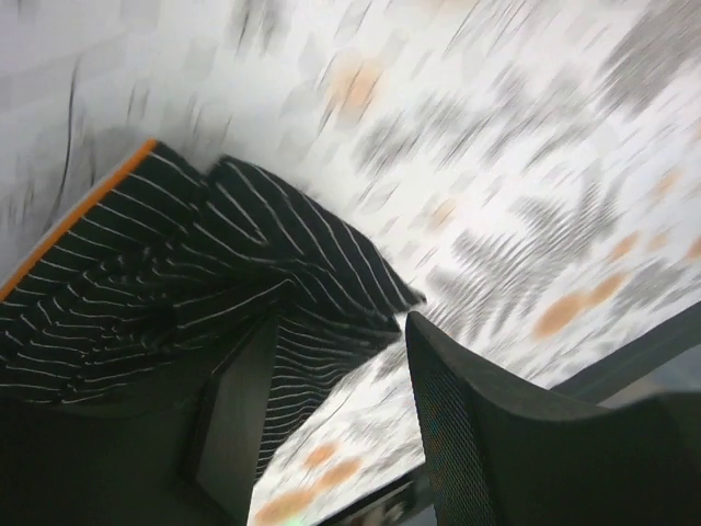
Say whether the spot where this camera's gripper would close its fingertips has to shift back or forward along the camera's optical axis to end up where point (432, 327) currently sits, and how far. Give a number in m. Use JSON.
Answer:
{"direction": "back", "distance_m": 0.025}

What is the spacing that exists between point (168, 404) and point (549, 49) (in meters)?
0.154

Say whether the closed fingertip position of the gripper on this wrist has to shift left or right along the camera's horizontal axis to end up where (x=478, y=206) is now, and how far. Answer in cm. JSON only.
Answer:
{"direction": "right", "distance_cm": 5.7}

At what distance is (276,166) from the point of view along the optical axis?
12.5 cm

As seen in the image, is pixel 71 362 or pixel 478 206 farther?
pixel 478 206

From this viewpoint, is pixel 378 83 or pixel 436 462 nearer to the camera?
pixel 436 462

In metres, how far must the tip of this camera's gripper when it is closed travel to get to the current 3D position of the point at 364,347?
0.033

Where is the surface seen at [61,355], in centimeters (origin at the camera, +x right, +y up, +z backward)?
(-7.9, -2.5, -12.0)

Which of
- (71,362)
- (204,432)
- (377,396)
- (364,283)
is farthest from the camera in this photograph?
(377,396)

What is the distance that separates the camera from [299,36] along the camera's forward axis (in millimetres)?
106

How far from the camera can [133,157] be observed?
104 millimetres

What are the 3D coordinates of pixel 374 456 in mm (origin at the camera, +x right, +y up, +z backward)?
(21, -126, -284)

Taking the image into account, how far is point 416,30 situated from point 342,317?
0.093 metres

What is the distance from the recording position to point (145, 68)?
0.096 meters

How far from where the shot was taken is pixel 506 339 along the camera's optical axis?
264mm

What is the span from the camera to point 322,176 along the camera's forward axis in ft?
0.439

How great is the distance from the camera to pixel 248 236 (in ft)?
0.391

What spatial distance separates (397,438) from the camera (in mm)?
283

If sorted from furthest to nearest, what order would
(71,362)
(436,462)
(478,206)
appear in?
(478,206)
(71,362)
(436,462)

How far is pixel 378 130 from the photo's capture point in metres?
0.133

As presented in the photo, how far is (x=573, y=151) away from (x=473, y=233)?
54mm

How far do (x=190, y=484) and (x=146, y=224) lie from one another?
0.065 m

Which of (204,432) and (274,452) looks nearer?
(204,432)

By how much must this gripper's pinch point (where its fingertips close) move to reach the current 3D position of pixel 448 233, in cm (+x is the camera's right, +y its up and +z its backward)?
(4.5, 3.2, -2.8)

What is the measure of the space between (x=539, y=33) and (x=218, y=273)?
0.413ft

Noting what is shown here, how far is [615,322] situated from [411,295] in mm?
245

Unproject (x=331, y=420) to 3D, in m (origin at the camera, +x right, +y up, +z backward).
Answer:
(-0.006, -0.082, -0.230)
